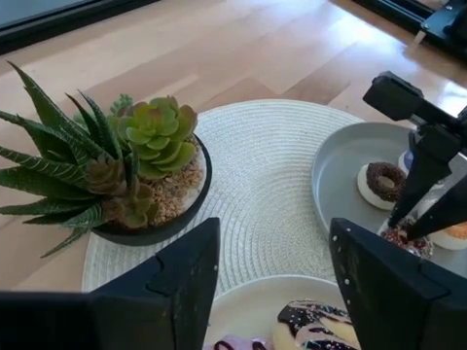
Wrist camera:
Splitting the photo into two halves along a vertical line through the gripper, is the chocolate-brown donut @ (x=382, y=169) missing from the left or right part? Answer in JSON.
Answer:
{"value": "left"}
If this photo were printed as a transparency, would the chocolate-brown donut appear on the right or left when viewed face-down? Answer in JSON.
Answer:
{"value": "left"}
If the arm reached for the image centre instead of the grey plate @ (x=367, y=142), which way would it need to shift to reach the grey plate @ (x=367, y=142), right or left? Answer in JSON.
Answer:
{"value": "right"}
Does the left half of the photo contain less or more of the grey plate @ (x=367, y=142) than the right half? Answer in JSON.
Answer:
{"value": "less"}
